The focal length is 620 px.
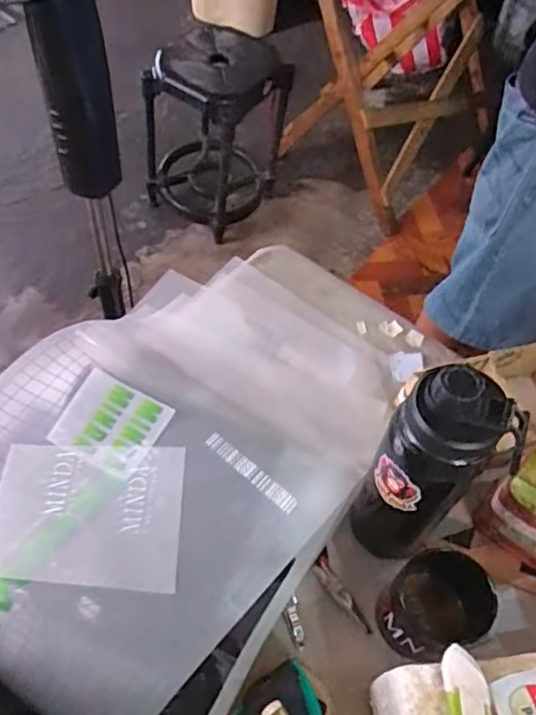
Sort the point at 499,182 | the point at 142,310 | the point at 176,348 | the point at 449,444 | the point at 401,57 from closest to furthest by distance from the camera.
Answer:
the point at 449,444 < the point at 176,348 < the point at 142,310 < the point at 499,182 < the point at 401,57

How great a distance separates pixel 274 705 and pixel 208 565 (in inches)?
4.94

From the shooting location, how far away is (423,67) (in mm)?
2473

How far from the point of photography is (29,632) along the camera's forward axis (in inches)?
19.66

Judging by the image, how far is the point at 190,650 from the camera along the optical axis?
481 millimetres

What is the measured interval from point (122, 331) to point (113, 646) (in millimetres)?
332

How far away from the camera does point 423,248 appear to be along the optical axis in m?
1.91

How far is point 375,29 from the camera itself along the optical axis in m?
2.49

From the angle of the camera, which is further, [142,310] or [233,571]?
[142,310]

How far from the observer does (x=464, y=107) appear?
202.1 centimetres

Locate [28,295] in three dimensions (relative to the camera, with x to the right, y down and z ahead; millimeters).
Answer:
(-681, -168, 1731)

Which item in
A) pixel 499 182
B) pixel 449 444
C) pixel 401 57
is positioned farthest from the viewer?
pixel 401 57

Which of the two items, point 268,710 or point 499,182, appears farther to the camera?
point 499,182

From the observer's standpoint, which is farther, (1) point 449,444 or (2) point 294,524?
(2) point 294,524

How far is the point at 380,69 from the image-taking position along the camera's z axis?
232.8 cm

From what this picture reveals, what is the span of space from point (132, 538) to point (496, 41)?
2.61 metres

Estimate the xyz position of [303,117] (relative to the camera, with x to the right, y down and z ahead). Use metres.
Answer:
(0.099, -0.733, 2.044)

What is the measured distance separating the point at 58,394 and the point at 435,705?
421mm

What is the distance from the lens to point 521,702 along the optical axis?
44.9cm

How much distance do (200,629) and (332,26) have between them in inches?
59.09

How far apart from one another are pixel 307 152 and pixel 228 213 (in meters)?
0.50

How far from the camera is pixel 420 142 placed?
6.579 ft

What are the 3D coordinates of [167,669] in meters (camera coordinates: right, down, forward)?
(-0.082, 0.252, 0.474)
